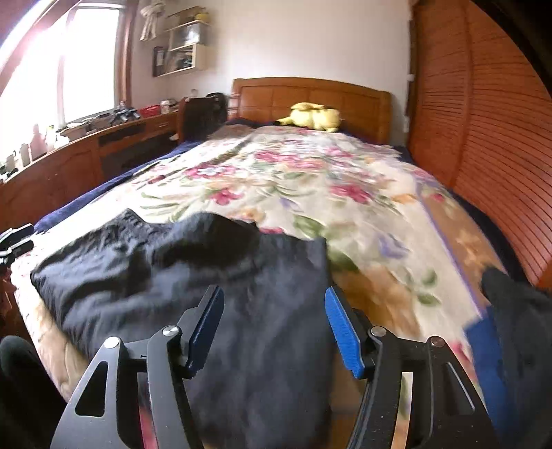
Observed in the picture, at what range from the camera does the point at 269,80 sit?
152.2 centimetres

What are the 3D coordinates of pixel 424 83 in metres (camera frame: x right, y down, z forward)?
(1.003, -1.028, 0.907)

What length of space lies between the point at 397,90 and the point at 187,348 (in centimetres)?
209.7

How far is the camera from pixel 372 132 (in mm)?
1533

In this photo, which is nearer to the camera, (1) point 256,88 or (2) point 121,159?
(2) point 121,159

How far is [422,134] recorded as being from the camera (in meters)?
1.047

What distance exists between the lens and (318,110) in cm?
141.3

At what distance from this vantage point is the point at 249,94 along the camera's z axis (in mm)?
1616

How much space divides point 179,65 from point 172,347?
7.612ft

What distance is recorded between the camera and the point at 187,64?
141.4 centimetres

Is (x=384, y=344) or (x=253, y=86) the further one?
(x=253, y=86)

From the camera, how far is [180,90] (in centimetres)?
168.5

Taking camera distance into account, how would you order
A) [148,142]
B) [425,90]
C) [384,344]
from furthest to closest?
[148,142] → [425,90] → [384,344]

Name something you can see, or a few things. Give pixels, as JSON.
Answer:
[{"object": "dark clothes", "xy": [193, 276]}]

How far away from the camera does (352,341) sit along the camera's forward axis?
7.5 cm

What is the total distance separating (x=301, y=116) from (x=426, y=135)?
90.7 centimetres

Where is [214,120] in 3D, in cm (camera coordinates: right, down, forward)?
(-47.1, -86.4, 141.6)

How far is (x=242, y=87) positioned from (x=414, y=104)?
1450 mm
